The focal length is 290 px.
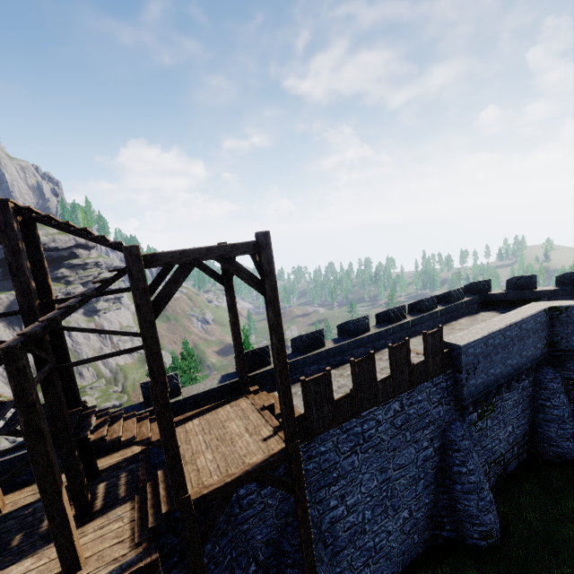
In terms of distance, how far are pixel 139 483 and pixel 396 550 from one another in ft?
36.6

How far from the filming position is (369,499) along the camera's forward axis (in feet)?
36.9

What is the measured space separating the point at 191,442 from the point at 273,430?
102 inches

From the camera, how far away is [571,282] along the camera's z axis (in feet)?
62.7

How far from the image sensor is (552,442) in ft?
52.8

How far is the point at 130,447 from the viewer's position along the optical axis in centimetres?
1020

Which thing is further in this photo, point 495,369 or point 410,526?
point 495,369

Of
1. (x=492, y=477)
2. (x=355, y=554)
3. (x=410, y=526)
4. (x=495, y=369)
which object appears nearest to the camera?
(x=355, y=554)

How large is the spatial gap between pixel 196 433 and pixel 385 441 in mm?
7275

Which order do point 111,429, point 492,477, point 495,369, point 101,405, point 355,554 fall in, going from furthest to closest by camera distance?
point 101,405, point 492,477, point 495,369, point 355,554, point 111,429

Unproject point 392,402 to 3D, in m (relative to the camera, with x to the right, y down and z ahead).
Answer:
(4.21, 4.60, 11.45)

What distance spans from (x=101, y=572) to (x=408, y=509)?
11.7m

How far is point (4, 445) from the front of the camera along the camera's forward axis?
34312 mm

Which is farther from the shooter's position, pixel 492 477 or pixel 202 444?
pixel 492 477

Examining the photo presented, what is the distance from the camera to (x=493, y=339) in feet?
44.9

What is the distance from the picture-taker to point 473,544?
12555 mm

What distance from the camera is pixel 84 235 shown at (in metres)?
7.25

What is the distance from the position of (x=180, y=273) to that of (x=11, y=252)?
3953mm

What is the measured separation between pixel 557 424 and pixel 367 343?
11817 millimetres

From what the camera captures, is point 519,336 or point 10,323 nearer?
point 519,336

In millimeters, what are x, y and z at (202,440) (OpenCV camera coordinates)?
(-2649, 4807, 8969)

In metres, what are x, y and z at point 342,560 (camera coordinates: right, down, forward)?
(2.07, 10.24, 10.77)

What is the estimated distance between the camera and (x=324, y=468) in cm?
1007
